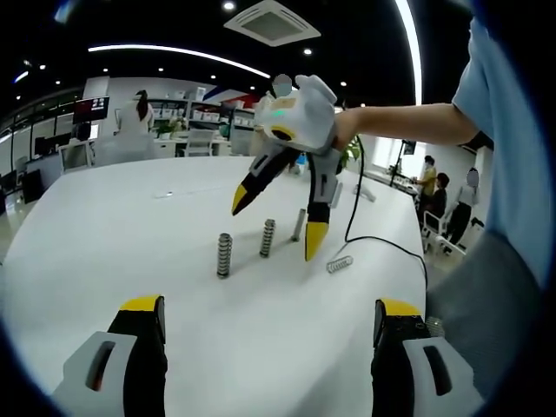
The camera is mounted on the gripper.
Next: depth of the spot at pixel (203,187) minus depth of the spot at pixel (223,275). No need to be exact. 30 cm.
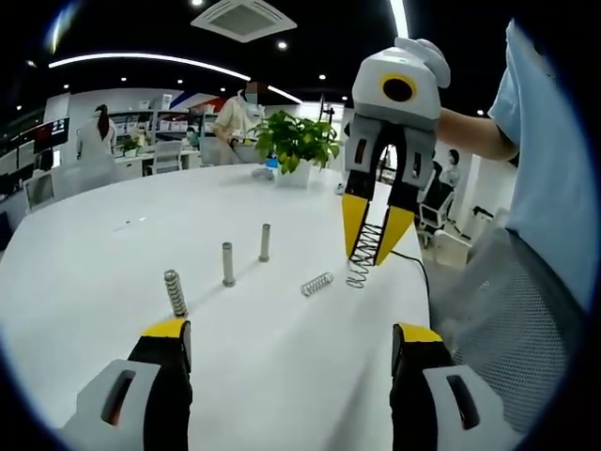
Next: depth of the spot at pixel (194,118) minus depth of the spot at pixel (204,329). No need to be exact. 314 cm.
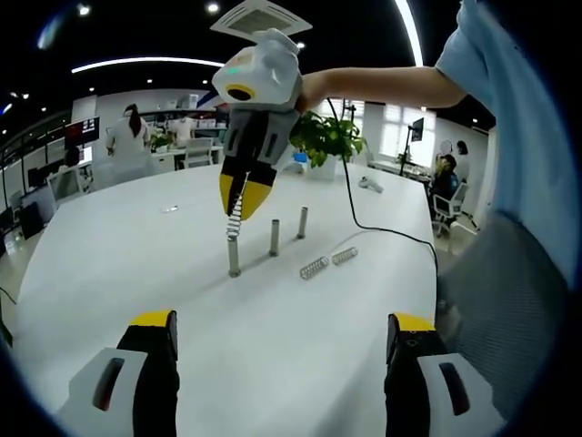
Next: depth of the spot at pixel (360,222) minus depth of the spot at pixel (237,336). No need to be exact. 28 cm.
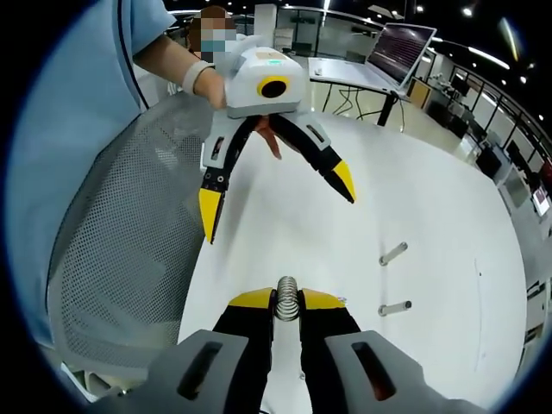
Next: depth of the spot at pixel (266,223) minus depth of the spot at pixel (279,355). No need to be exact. 10 cm.
